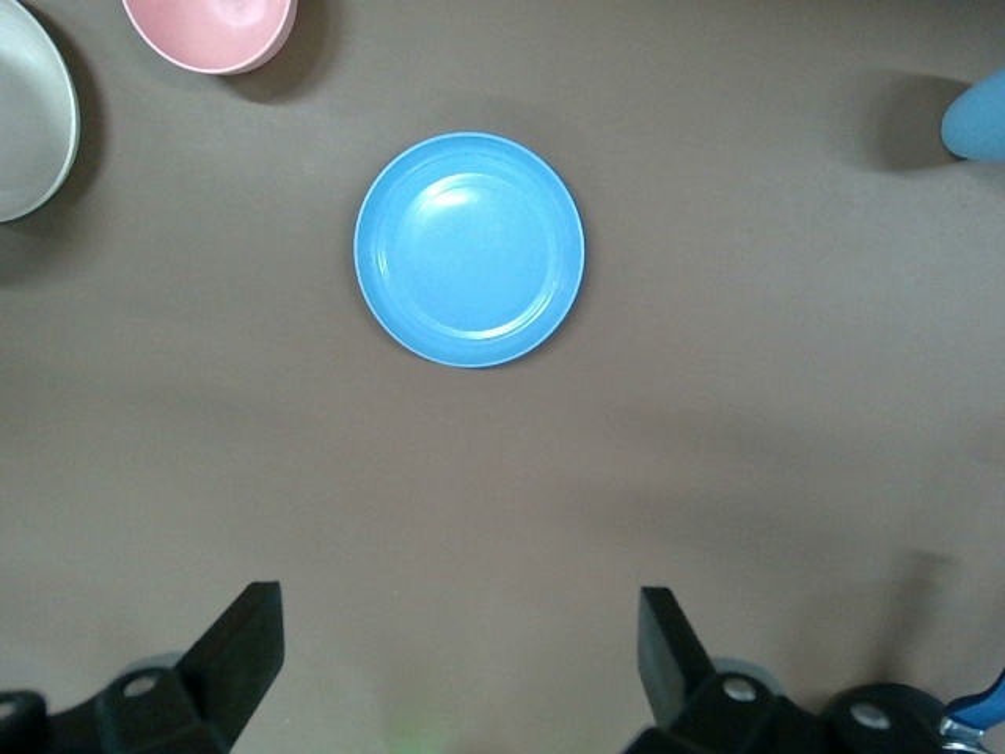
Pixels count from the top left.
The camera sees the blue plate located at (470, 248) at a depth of 21.2 inches.
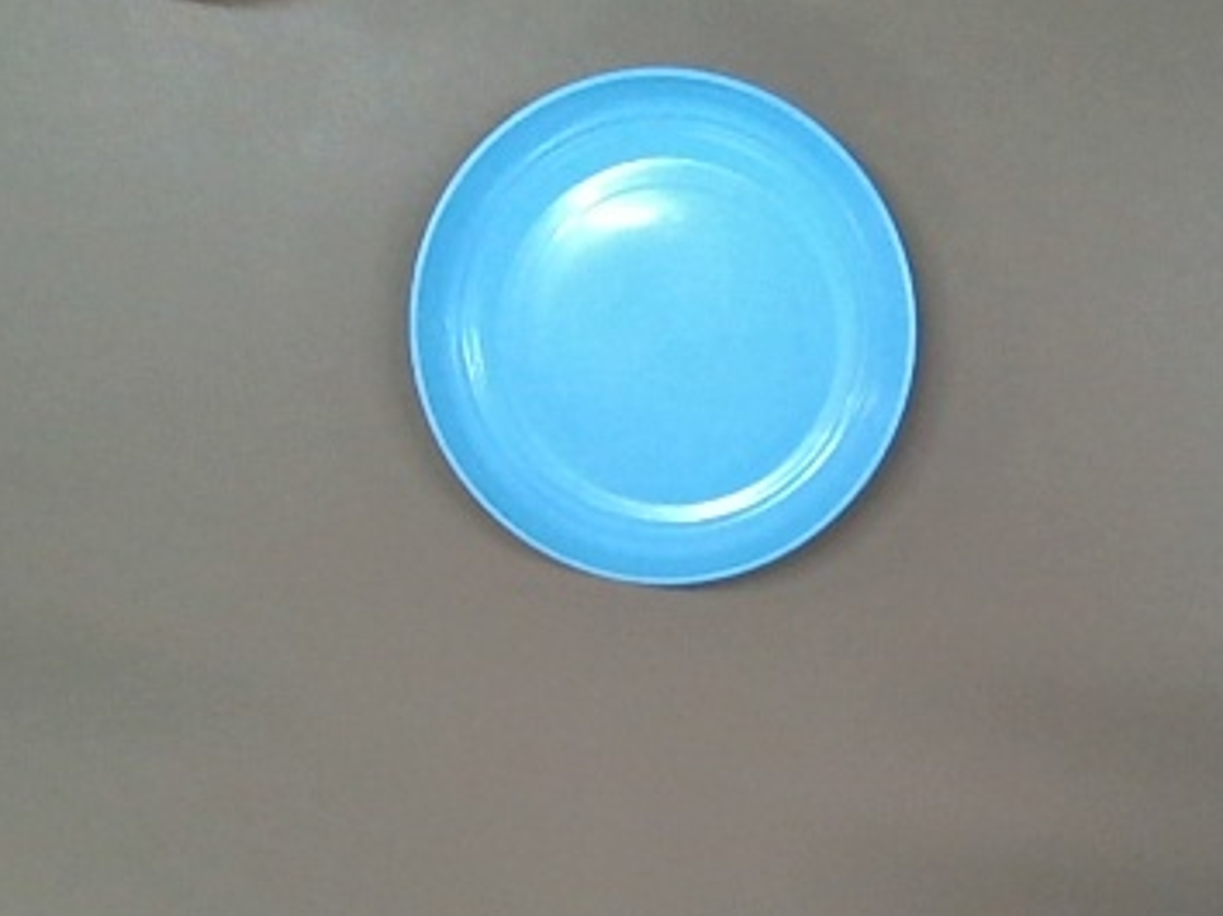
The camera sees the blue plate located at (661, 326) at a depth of 21.2 inches.
